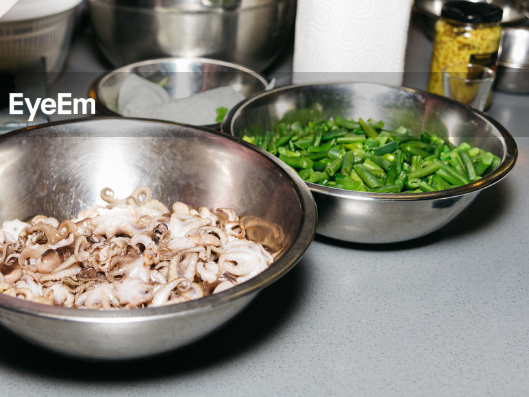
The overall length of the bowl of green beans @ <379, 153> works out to 25 centimeters.
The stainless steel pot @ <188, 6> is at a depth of 109 centimeters.
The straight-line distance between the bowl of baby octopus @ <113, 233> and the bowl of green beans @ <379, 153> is 25 centimeters.
